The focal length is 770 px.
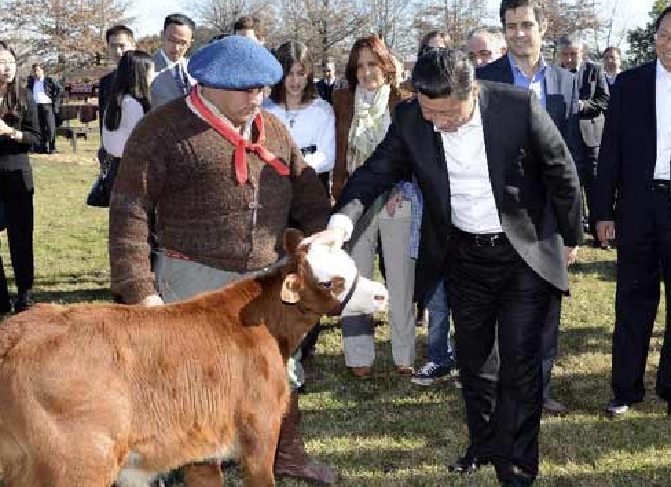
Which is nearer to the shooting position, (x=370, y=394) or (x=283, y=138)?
(x=283, y=138)

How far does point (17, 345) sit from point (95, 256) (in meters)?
8.14

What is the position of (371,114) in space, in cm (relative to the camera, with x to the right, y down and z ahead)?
(28, -97, 584)

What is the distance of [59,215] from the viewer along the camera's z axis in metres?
13.7

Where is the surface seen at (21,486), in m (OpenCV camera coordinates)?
(-1.12, 0.87, 2.81)

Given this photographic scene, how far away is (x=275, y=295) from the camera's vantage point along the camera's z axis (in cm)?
343

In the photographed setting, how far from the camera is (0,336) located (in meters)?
2.87

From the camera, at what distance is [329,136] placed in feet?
19.2

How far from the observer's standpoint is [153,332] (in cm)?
309

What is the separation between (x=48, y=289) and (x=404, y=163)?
626cm

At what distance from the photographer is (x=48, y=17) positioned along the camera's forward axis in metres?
44.6

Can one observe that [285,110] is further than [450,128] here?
Yes

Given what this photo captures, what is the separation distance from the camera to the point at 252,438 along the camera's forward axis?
3.27 m

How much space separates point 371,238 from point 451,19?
154ft

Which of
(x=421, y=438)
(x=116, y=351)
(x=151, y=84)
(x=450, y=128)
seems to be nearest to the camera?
(x=116, y=351)

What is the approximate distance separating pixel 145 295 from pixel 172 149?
2.13ft

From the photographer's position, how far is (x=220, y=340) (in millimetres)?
3230

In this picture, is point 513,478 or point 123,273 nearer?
point 123,273

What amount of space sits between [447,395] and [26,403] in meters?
3.70

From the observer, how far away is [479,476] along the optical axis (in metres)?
4.57

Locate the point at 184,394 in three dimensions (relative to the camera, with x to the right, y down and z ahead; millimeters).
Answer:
(-595, 596, 3092)

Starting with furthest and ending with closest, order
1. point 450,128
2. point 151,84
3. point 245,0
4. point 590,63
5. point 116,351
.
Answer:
point 245,0, point 590,63, point 151,84, point 450,128, point 116,351

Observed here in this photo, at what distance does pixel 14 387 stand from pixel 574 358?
4978mm
